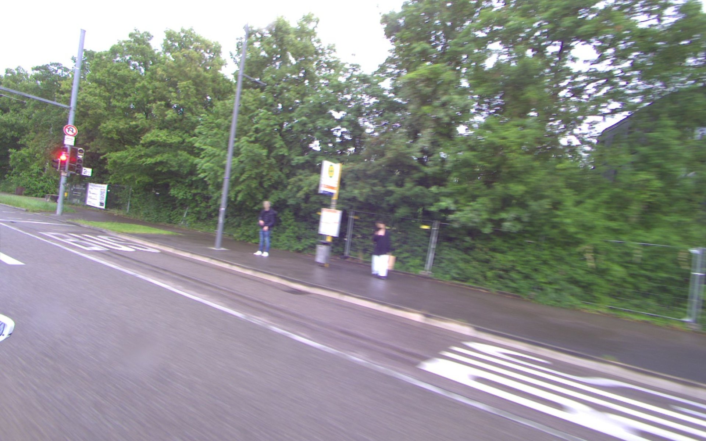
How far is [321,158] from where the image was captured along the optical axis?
50.3ft

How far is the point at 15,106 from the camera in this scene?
41287mm

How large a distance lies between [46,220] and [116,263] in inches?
525

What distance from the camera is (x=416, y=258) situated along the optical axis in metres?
13.3

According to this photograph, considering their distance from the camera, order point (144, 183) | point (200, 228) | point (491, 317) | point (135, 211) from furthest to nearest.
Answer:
1. point (135, 211)
2. point (144, 183)
3. point (200, 228)
4. point (491, 317)

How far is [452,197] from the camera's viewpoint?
12.4 metres

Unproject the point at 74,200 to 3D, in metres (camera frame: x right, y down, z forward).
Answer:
(-23.21, -2.43, 30.11)

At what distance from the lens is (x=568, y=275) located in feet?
34.1

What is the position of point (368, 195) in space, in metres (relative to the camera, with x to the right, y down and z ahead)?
(0.57, -1.40, 15.10)

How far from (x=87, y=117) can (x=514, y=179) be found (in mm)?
25377

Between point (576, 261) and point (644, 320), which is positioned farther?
point (576, 261)

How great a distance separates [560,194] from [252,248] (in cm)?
1145

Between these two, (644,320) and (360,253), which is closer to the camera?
(644,320)

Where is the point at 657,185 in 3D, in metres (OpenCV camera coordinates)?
(8.23, -1.19, 9.85)

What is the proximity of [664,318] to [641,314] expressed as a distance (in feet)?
1.51

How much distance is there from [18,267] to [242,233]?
1096 centimetres

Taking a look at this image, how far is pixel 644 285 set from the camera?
9.58 m

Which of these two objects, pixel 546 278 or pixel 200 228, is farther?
pixel 200 228

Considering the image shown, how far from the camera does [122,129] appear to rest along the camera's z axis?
21911 mm

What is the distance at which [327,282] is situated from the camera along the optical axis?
30.8ft

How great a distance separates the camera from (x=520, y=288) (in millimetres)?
10934

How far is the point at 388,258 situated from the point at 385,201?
3.21 m

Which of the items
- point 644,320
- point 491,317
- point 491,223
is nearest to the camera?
point 491,317
